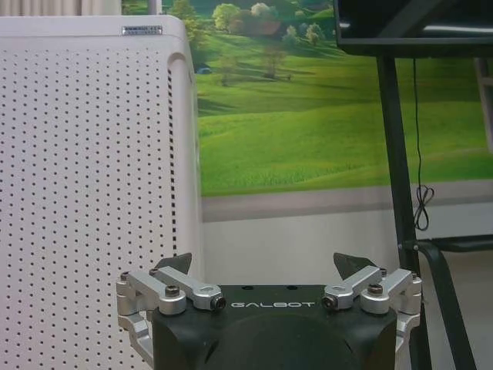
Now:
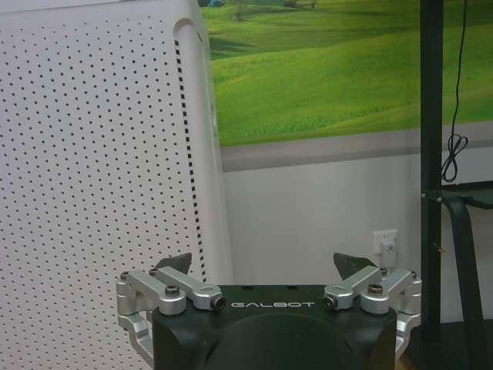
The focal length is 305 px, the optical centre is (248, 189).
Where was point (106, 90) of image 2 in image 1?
[98, 107]
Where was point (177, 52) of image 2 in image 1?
[169, 81]
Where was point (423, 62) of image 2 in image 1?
[386, 125]
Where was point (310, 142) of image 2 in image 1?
[288, 196]
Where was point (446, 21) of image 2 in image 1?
[401, 97]
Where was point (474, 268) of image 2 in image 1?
[459, 317]
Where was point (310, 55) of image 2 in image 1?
[287, 118]
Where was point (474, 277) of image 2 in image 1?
[460, 327]
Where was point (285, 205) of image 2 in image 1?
[264, 258]
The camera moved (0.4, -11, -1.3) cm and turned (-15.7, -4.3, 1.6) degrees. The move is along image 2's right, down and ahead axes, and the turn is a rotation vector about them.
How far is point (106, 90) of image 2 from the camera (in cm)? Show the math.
Same point in image 1: (98, 107)
Lens distortion: small
With the camera's turn undone = (98, 107) rotated by (15.7, 4.3, -1.6) degrees = (106, 17)
Disparity in y = 17 - 90 = -73 px
Pixels from centre = 17 - 189 = -172 px
Depth = (focal length * move down - pixels from centre * move ahead) / disparity = (305 * (-11) - (-172) * (-1.3)) / (-73) = (-3355 - 223.6) / (-73) = -3578.6 / (-73) = 49.0 cm
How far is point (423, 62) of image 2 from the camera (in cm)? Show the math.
Same point in image 1: (386, 125)
Lens distortion: small
With the camera's turn undone = (386, 125) rotated by (15.7, 4.3, -1.6) degrees = (428, 20)
Disparity in y = 20 - 62 = -42 px
Pixels from centre = 20 - 189 = -169 px
Depth = (focal length * move down - pixels from centre * move ahead) / disparity = (305 * (-11) - (-169) * (-1.3)) / (-42) = (-3355 - 219.7) / (-42) = -3574.7 / (-42) = 85.1 cm
